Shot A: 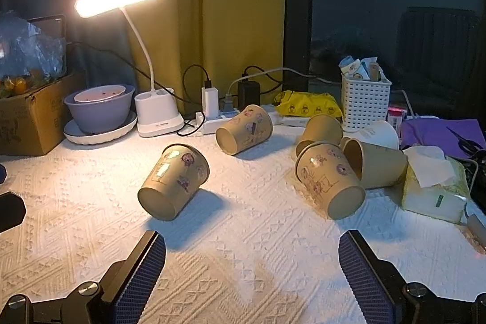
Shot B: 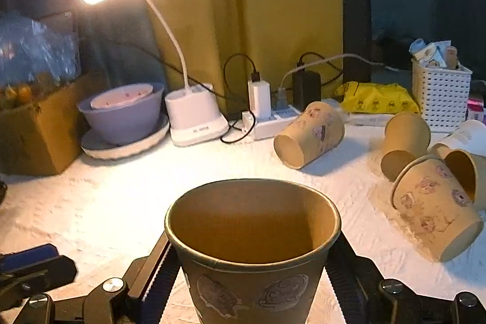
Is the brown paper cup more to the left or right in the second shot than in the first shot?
right
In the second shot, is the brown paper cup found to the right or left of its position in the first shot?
right
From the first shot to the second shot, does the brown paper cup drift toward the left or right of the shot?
right
